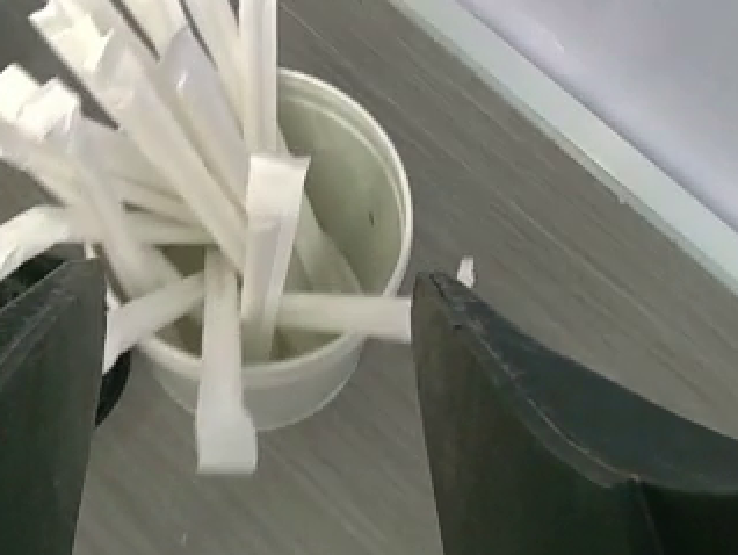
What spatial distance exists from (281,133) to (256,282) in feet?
0.287

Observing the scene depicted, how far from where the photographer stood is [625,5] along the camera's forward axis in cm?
43.4

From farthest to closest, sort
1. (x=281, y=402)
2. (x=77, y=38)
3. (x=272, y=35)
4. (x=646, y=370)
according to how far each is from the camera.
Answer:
(x=646, y=370) → (x=281, y=402) → (x=272, y=35) → (x=77, y=38)

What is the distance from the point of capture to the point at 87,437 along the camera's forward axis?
13.9 centimetres

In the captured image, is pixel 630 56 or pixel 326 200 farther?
pixel 630 56

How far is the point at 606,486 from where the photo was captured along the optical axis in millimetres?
70

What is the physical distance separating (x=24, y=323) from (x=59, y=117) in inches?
5.31

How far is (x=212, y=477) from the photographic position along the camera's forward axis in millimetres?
412

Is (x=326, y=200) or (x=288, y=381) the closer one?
(x=288, y=381)

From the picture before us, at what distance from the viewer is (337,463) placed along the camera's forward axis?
0.421 metres

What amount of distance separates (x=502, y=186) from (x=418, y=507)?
0.526 feet

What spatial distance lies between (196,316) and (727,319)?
28.2 centimetres

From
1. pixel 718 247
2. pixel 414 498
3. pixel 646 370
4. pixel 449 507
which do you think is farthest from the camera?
pixel 718 247

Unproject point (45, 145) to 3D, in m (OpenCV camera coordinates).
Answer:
(-0.088, -0.035, 0.237)

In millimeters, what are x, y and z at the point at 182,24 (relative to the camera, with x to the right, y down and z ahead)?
(-55, -74, 258)

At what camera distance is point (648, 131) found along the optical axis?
490 mm

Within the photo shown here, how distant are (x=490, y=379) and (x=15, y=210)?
38.1 centimetres

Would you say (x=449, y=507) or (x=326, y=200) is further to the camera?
(x=326, y=200)

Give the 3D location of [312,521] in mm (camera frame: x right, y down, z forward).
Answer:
(-26, 107, 413)

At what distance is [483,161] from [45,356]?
0.375 metres

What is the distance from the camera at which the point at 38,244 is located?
24.2 centimetres

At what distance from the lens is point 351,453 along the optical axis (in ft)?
1.386

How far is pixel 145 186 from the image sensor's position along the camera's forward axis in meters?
0.266
